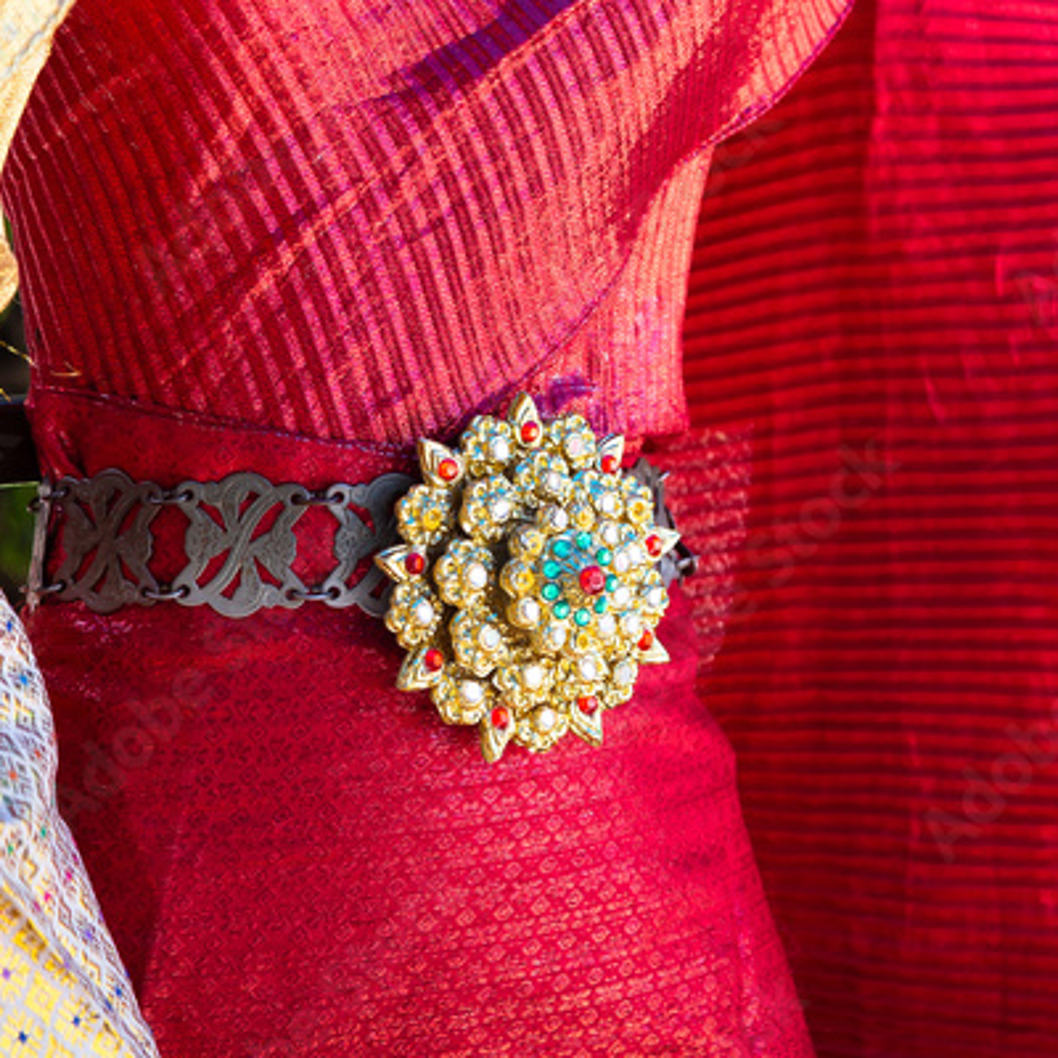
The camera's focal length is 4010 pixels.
- the depth at the ornate belt buckle at (527, 580)?
- 1.020 m.
- Am I right that the point at (897, 279) is closer to the camera than the point at (310, 794), or not?
- No.
- From the camera, how far is the point at (339, 747)?
- 1.012 m.
- I need to know: is the point at (376, 445) over 0.7 m from the camera?
- Yes.
